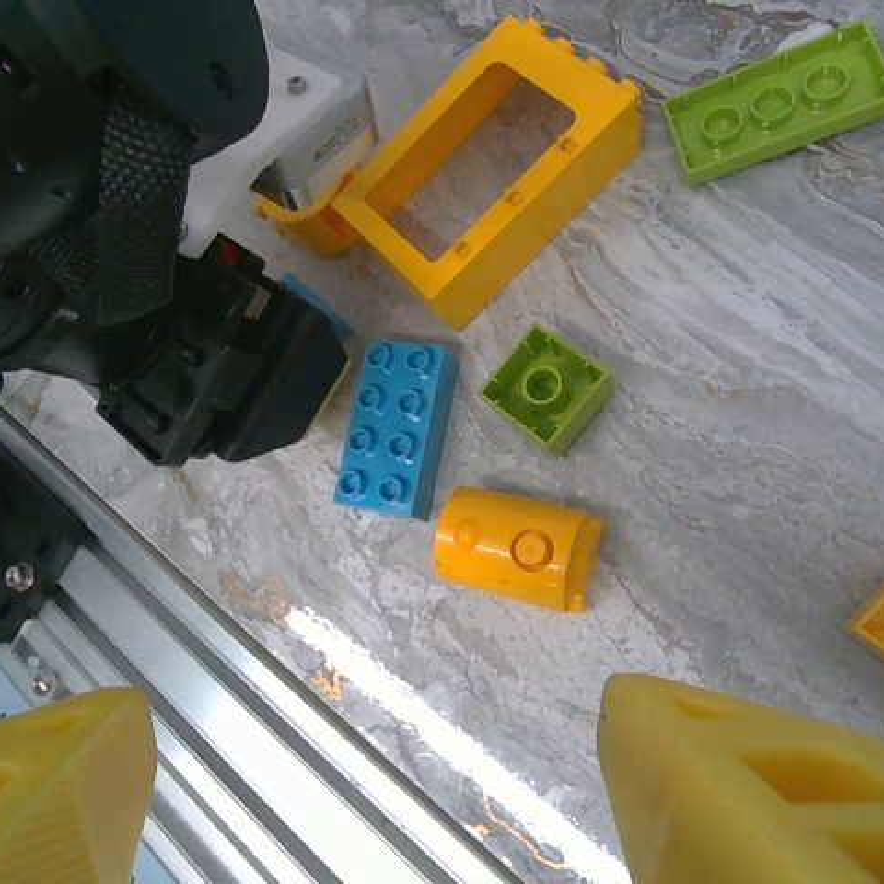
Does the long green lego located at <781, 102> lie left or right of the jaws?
Right, no doubt.

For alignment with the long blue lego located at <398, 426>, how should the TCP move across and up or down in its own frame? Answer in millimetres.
Aligning the claw with the long blue lego located at <398, 426> in the end effector's frame takes 11 millimetres to the right and 34 millimetres down.

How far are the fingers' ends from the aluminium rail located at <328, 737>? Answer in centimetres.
Around 18.8 centimetres, I'd say.

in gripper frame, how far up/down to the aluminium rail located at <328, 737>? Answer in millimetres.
The up/down move of the end effector in its own frame that lines it up with the aluminium rail located at <328, 737> is 140 millimetres down.

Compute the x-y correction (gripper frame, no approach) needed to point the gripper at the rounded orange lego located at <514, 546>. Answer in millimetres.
In the gripper's own frame, pointing the fingers straight at the rounded orange lego located at <514, 546> calls for a shift of 45 millimetres to the right and 52 millimetres down.

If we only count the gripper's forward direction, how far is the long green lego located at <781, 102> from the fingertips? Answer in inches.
Close to 7.8 inches.

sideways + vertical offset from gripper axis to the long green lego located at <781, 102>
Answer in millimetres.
In the end effector's frame, pointing the fingers straight at the long green lego located at <781, 102> calls for a shift of 141 millimetres to the right and 74 millimetres up.

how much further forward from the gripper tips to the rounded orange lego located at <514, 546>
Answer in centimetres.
About 11.8 centimetres, forward only.

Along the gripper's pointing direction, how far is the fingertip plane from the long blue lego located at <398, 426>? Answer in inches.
The long blue lego located at <398, 426> is 6.6 inches ahead.

